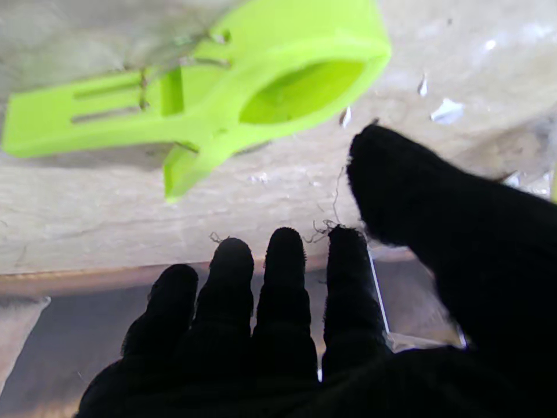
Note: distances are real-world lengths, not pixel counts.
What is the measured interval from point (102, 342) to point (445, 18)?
533mm

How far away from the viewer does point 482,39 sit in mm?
147

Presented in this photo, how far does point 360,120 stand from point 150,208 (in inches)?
7.30

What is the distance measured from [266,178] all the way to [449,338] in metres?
0.759

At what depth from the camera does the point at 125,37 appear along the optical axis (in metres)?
0.110

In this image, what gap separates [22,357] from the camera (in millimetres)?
403

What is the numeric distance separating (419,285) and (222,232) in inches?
25.08

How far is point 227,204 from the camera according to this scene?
0.963 ft

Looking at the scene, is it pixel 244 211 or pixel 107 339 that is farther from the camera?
pixel 107 339

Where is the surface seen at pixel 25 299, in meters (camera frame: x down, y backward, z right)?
(0.134, -0.437, -0.372)

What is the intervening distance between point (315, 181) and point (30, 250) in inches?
12.74

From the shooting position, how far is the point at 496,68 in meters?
0.169

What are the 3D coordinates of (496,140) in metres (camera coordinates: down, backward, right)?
(-0.053, -0.258, 0.169)

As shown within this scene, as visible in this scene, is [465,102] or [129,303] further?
[129,303]

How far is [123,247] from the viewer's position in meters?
0.386

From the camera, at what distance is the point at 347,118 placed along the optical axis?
18.8 centimetres

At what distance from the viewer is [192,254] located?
488 millimetres

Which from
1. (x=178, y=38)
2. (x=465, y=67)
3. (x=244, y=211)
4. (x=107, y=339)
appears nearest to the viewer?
(x=178, y=38)

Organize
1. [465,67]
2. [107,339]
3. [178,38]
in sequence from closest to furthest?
[178,38] → [465,67] → [107,339]

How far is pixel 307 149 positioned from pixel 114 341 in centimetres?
43.1

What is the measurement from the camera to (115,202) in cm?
24.7

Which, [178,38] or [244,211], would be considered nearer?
[178,38]

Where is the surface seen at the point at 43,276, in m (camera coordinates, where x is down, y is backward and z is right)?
(0.099, -0.442, -0.347)
